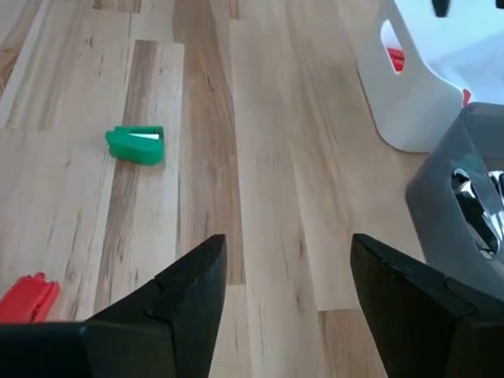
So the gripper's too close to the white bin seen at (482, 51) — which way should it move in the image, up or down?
down
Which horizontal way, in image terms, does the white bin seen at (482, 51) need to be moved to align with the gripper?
left
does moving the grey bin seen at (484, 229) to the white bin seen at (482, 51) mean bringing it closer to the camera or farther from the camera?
farther
